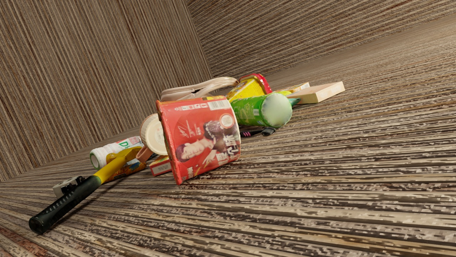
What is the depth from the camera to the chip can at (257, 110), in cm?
74.1
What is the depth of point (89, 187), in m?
0.642
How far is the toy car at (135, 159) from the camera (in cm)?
85.7
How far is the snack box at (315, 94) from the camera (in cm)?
84.3
